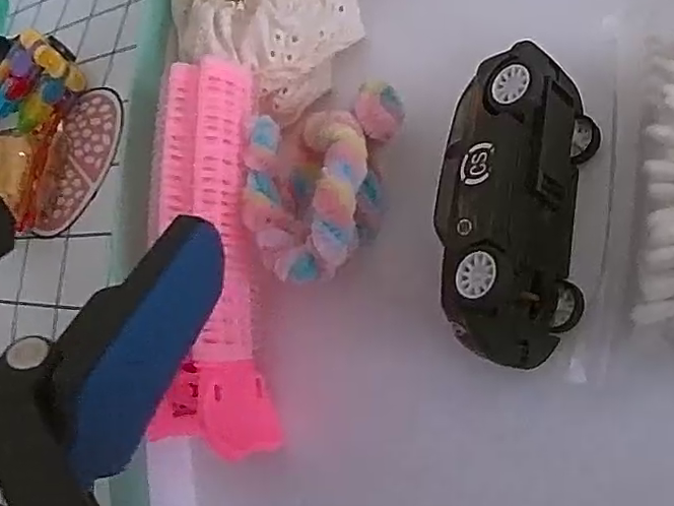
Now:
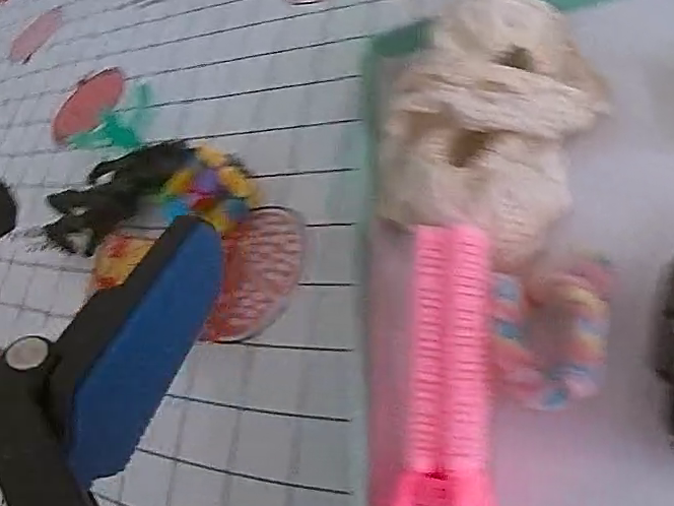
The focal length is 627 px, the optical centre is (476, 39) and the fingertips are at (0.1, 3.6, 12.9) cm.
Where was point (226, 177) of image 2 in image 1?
[41, 57]
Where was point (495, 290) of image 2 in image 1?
[250, 134]
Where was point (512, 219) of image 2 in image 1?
[281, 53]
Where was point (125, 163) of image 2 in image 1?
out of view
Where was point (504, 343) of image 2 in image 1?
[255, 199]
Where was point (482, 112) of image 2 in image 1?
out of view
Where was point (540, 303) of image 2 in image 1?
[314, 151]
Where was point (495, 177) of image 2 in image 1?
[263, 5]
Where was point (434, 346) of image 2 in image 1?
[178, 205]
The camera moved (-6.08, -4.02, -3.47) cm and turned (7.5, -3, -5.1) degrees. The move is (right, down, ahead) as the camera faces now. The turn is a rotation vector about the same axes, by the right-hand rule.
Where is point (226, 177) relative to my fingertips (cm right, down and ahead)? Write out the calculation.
Match in image 1: (41, 57)
Lens distortion: too large to triangulate
Estimated depth ≈ 25.7 cm
Right of the camera ≈ -11.0 cm
Down from the camera ≈ 6.1 cm
From the fingertips = (right, down, depth) − fingertips = (-11.0, 6.1, 25.7) − (0.1, 3.6, 12.9) = (-11.1, 2.5, 12.8) cm
Between the fingers? no
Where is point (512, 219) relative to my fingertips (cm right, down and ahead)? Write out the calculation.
Match in image 1: (281, 53)
Lens distortion: small
With the camera's turn undone = (281, 53) rotated by (-7.5, 3, 5.1) degrees = (311, 119)
Disparity in x = 311 − 512 = -201 px
Pixels from centre = 311 − 476 = -165 px
Depth = (focal length × move right − pixels from centre × move ahead) ÷ disparity = (627 × (-6.08) − (-165) × (-3.47)) ÷ (-201) = (-3812.16 − 572.55) ÷ (-201) = -4384.71 ÷ (-201) = 21.8 cm
Right of the camera ≈ 1.3 cm
Down from the camera ≈ 6.5 cm
From the fingertips = (right, down, depth) − fingertips = (1.3, 6.5, 21.8) − (0.1, 3.6, 12.9) = (1.2, 2.9, 8.9) cm
Between the fingers? no
